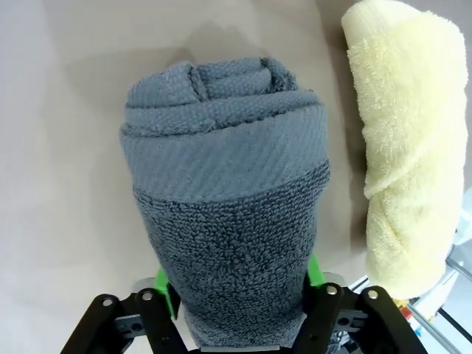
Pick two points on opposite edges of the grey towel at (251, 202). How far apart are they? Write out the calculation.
True size: about 6.0 cm
Endpoints: (140, 209), (317, 199)
Size in the image = sqrt((317 - 140)^2 + (209 - 199)^2) = 177 px
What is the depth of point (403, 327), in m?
0.070
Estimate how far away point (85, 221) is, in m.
0.137
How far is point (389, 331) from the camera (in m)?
0.069
